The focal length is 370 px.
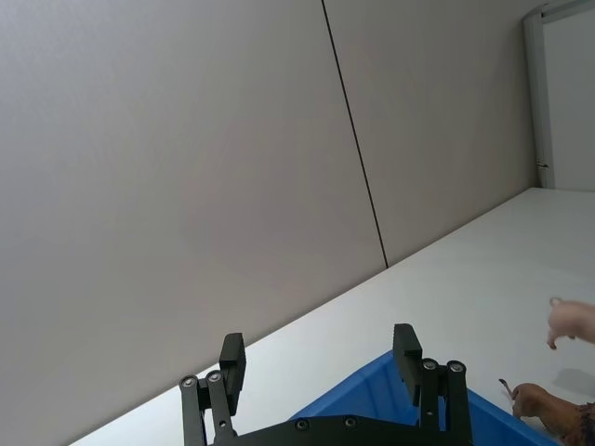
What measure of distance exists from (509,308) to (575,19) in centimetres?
51.4

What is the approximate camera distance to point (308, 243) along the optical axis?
0.582 meters

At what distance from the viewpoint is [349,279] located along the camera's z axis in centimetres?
62.9

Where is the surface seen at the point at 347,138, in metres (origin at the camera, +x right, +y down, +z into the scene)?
(0.077, -0.126, 0.586)

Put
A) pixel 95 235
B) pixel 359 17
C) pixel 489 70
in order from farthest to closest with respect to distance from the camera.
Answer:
pixel 489 70
pixel 359 17
pixel 95 235

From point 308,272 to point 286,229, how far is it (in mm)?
84

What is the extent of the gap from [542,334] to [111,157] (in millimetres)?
550

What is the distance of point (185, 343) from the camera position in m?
0.514

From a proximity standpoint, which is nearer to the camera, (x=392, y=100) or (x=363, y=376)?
(x=363, y=376)

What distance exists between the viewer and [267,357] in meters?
0.513

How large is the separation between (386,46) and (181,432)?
61.9 cm

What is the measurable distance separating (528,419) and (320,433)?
31.2 cm

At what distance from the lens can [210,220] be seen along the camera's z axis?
0.509m

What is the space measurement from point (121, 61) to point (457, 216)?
2.046 feet

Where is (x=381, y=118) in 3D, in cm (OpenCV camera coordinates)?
(13.7, -16.4, 60.7)

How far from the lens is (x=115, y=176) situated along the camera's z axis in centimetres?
44.9

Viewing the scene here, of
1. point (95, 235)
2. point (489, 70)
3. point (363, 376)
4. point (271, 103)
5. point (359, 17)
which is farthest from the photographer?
point (489, 70)

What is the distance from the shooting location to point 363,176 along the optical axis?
2.001ft

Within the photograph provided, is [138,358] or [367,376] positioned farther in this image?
[138,358]

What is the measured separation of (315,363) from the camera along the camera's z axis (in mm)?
477

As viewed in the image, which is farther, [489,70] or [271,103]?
[489,70]

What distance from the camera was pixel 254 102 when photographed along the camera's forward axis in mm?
514

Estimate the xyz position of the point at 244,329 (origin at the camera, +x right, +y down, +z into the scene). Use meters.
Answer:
(-0.083, 0.169, 0.552)
